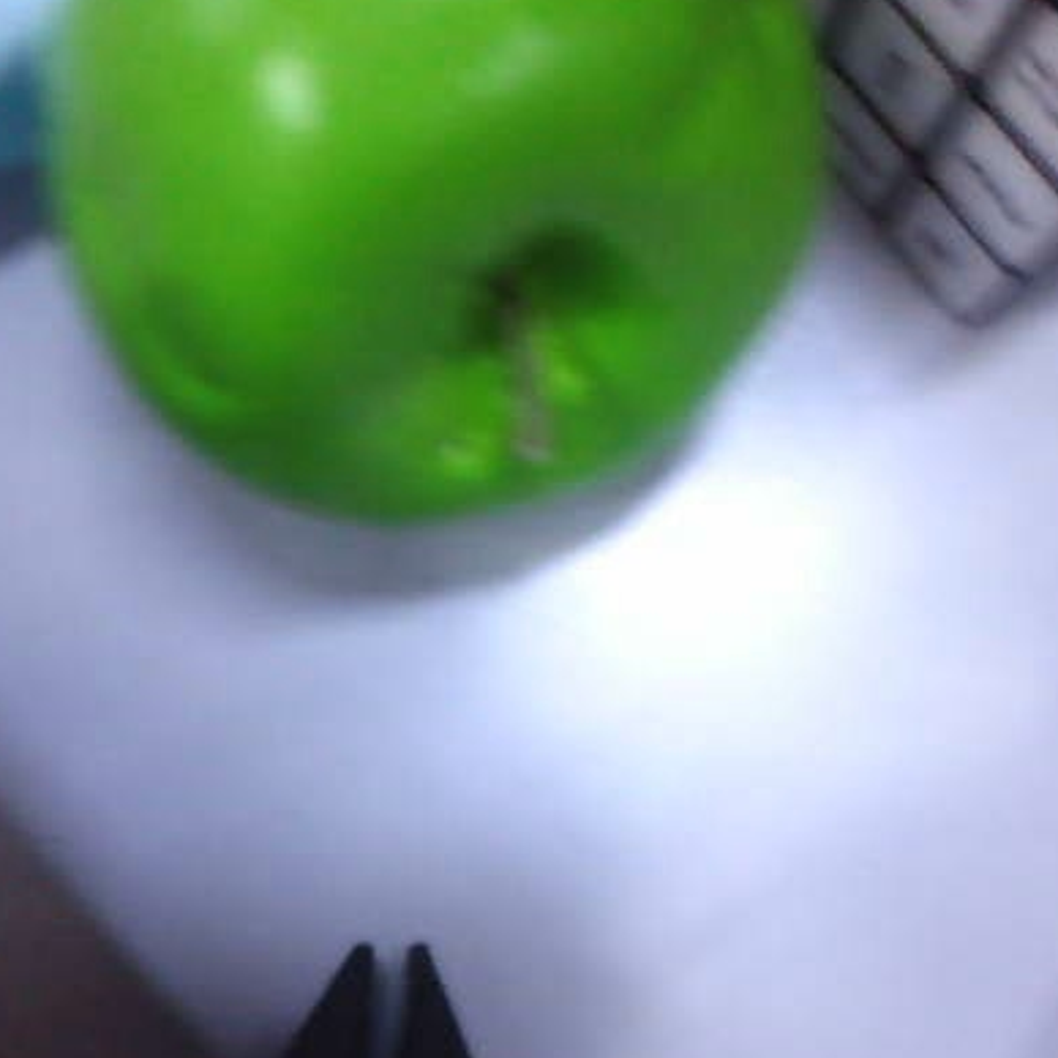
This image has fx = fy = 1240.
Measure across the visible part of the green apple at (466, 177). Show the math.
Physical size: about 7.3 cm
Endpoints: (50, 177), (822, 177)
Apparent size = 822 - 50 = 772 px
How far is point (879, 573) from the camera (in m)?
0.161
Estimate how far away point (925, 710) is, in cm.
15.7
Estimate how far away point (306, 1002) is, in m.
0.152
